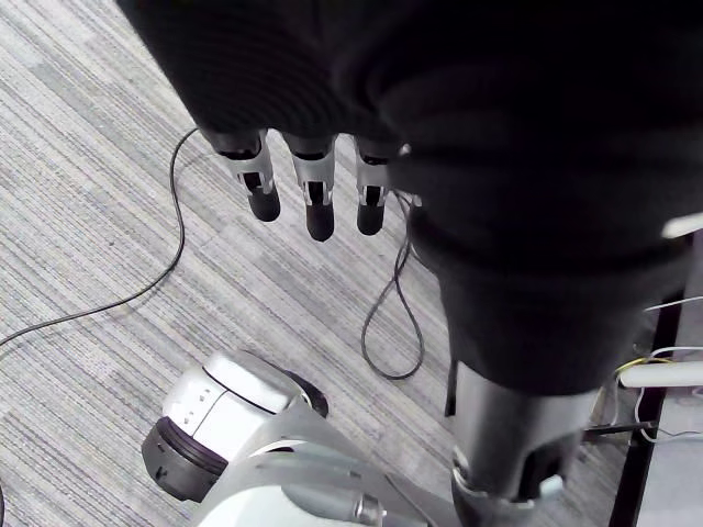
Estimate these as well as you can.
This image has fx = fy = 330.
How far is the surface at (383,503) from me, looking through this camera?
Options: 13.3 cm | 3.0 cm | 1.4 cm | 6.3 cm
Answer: 13.3 cm
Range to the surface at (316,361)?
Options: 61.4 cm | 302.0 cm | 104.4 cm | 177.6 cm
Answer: 61.4 cm
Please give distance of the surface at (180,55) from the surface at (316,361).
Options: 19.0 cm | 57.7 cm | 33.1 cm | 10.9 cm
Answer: 57.7 cm
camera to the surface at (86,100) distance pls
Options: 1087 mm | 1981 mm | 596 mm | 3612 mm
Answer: 596 mm
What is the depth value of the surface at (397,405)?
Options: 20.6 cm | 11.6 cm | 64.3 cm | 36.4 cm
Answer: 64.3 cm
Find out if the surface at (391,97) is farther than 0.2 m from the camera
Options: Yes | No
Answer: No
